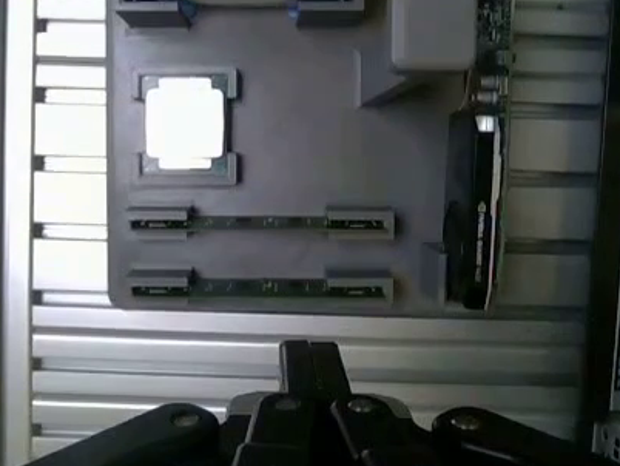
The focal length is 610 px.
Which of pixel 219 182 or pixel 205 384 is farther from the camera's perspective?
pixel 205 384

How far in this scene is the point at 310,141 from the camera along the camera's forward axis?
0.340 m

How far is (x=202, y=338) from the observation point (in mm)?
360

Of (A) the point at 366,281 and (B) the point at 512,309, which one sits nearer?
(A) the point at 366,281

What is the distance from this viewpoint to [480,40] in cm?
27.9

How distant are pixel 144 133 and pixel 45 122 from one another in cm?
6.1

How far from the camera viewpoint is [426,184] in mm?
345

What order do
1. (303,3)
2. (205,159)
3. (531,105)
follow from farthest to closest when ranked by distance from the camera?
1. (531,105)
2. (205,159)
3. (303,3)

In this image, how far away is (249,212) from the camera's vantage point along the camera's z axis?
13.48 inches

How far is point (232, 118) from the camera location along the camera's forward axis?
1.102 ft

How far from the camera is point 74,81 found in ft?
1.105

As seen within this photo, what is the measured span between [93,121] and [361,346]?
0.669ft

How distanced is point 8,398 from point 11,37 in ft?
0.703

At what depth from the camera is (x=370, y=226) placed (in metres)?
0.328

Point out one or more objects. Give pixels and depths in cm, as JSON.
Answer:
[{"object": "slatted table", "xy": [64, 351], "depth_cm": 35.6}, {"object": "square processor chip", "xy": [187, 124], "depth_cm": 32.2}, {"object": "grey holder", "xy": [295, 165], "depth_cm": 34.1}, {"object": "ram", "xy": [261, 287], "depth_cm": 34.8}, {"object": "expansion card", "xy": [477, 196], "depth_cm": 27.6}]

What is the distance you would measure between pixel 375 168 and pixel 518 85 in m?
0.098

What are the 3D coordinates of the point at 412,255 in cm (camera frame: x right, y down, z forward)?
(5.7, 1.2, 35.0)

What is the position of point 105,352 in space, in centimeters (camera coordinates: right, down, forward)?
(-12.1, 7.1, 35.7)
